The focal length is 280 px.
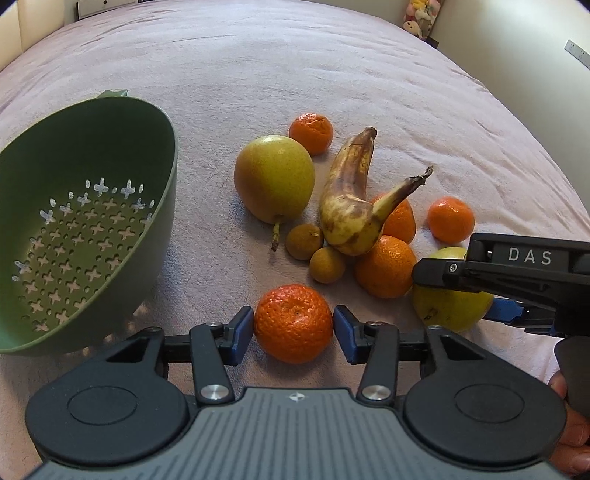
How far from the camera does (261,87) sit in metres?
0.338

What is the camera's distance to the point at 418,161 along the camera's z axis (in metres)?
0.303

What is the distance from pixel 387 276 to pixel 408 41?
1129 mm

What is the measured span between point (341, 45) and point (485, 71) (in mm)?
1629

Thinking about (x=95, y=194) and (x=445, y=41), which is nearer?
(x=95, y=194)

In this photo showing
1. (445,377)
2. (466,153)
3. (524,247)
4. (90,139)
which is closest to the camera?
(445,377)

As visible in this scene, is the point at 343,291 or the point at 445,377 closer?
the point at 445,377

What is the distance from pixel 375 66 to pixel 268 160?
48.2cm

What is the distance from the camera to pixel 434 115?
1.299 feet

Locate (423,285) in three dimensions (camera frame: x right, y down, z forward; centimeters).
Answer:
(8.0, 2.4, 16.1)

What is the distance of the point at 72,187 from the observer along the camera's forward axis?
190 millimetres

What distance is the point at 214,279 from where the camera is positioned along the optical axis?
18.7cm

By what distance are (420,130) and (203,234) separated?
0.332 m

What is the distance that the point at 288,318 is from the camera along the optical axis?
0.480 feet

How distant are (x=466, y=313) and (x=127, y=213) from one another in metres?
0.271

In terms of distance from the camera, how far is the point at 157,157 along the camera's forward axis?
17.2 cm

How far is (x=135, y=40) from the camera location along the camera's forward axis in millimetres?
447

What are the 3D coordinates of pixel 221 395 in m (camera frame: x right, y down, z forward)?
(-0.019, 0.038, 0.061)

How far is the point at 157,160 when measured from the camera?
0.173m

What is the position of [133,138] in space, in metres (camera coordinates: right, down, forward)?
(-0.128, -0.085, 0.176)

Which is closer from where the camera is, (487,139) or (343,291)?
(343,291)

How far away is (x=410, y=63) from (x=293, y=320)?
769 millimetres

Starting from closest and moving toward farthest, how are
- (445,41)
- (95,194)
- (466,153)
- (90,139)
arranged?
1. (90,139)
2. (95,194)
3. (466,153)
4. (445,41)
